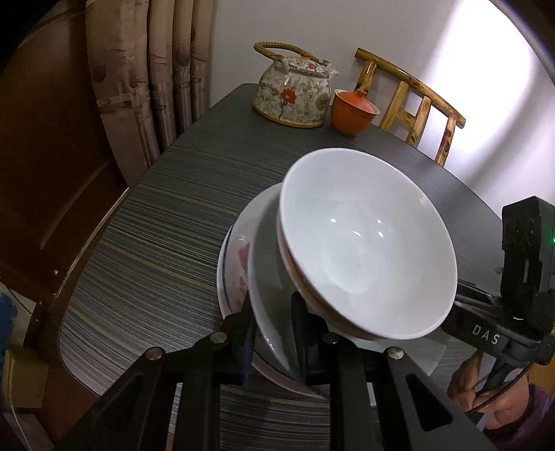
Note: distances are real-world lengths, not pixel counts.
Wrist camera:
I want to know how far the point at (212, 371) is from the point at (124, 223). About 0.189 m.
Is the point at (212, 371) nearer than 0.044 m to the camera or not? No.
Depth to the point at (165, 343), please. About 0.141 m.
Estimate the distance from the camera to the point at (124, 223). About 0.180 m.
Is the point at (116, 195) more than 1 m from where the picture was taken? No.
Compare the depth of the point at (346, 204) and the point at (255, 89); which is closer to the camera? The point at (346, 204).
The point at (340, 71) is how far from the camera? About 0.470 m.
